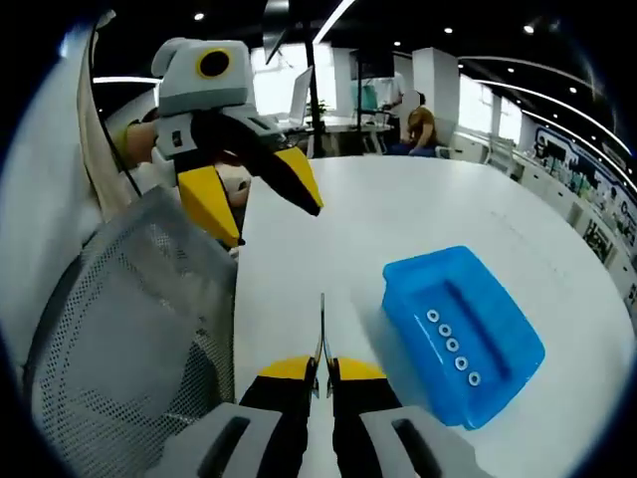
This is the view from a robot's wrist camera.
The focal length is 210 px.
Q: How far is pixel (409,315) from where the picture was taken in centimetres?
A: It's roughly 16.0 cm from the lens.
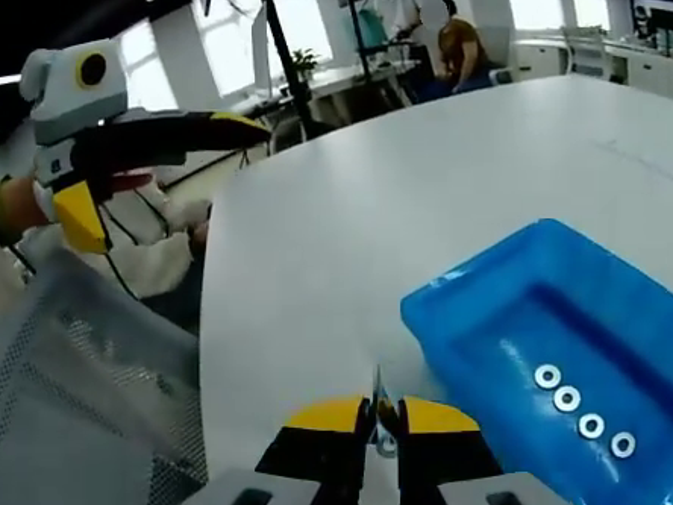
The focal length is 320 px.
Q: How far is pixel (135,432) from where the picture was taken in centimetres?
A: It's roughly 17.2 cm from the lens.
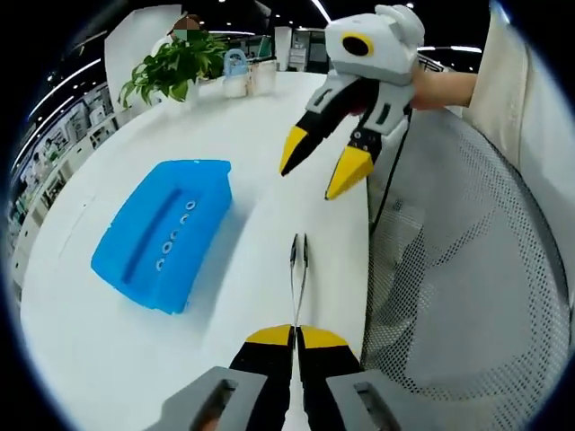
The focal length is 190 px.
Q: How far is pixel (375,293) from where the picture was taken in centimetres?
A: It's roughly 18.5 cm from the lens.
